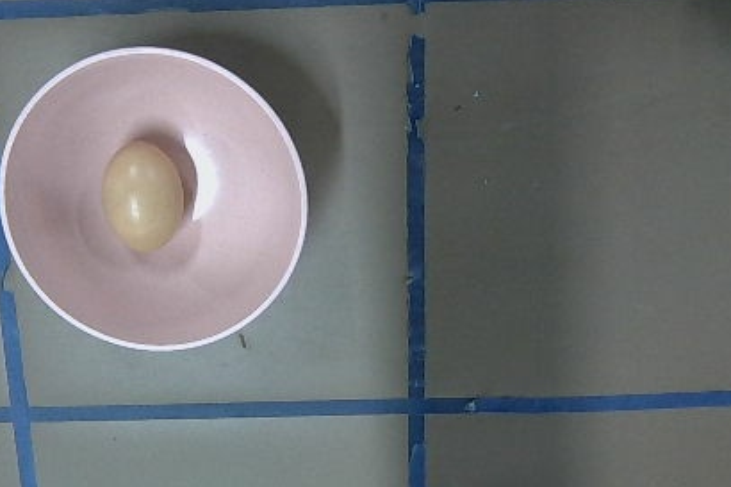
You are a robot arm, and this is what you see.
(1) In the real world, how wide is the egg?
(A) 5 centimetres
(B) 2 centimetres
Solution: (A)
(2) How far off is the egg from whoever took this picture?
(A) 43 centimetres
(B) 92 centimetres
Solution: (A)
